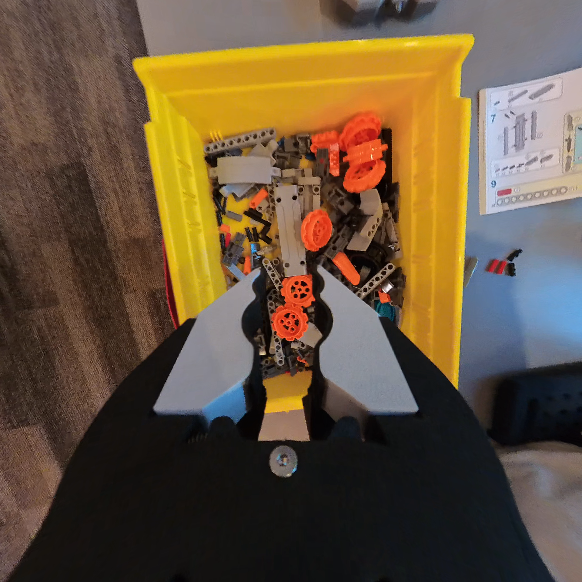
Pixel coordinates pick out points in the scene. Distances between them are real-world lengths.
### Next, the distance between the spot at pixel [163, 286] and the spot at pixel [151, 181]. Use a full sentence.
The spot at pixel [163, 286] and the spot at pixel [151, 181] sit about 39.2 cm from each other.

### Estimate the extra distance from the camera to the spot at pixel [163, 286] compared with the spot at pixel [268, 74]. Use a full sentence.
From the camera, the spot at pixel [163, 286] is more distant than the spot at pixel [268, 74] by 80.6 cm.

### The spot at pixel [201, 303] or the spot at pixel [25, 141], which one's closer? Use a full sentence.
Checking the spot at pixel [25, 141] against the spot at pixel [201, 303], the one with less depth is the spot at pixel [201, 303].

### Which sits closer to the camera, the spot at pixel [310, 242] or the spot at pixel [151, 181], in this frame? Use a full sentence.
For the spot at pixel [310, 242] versus the spot at pixel [151, 181], closer to the camera is the spot at pixel [310, 242].

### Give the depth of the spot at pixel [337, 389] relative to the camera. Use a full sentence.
In this image, the depth of the spot at pixel [337, 389] is roughly 6.8 cm.

